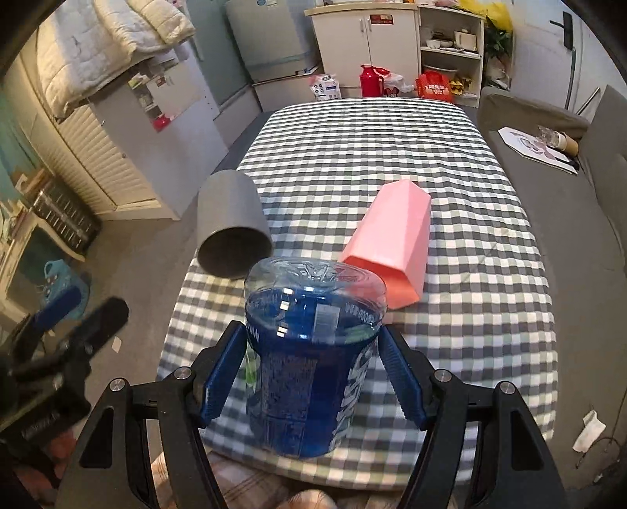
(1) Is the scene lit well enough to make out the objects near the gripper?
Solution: Yes, the lighting is bright enough to see the nearby objects clearly.
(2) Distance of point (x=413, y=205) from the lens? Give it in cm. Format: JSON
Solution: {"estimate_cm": 17.6}
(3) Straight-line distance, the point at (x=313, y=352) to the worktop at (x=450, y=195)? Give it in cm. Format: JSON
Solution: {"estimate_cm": 24.0}
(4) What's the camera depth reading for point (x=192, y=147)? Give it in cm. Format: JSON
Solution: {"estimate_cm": 113.1}
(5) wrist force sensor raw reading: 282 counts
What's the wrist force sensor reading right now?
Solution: 282 counts
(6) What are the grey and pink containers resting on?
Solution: They're both lying on a table covered with a checkered cloth.
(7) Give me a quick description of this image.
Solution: A wide-angle view of a gripper with blue pads around a clear blue container, over a checkered tablecloth with a grey and a pink container lying on it, in a room with a grey sofa and white cabinets.
